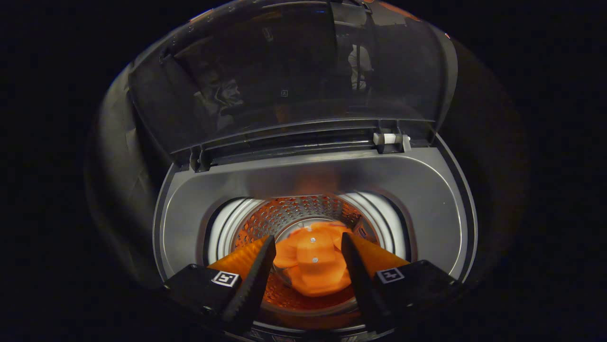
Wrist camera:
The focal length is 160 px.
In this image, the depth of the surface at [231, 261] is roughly 8.8cm.
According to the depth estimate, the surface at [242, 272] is 7.6cm from the camera.
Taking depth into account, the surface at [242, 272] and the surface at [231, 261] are 1.8cm apart.
